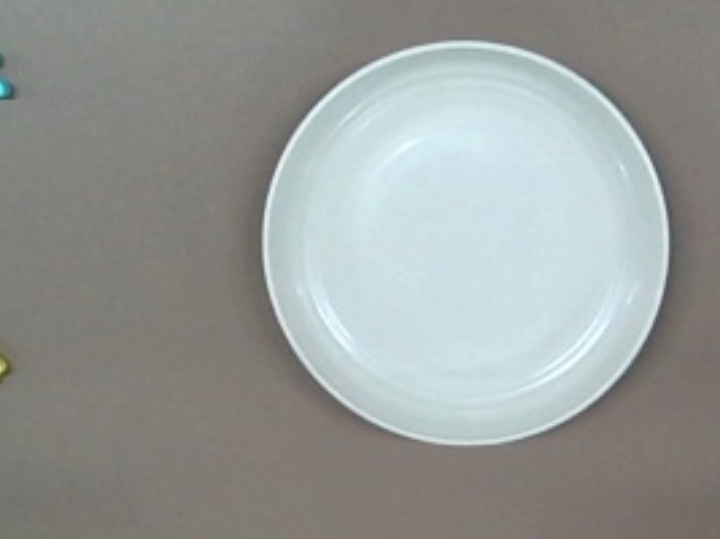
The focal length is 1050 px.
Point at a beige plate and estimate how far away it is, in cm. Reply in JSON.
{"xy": [465, 246], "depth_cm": 53.0}
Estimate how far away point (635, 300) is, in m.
0.526
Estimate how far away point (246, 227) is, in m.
0.530
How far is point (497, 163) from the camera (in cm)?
51.9
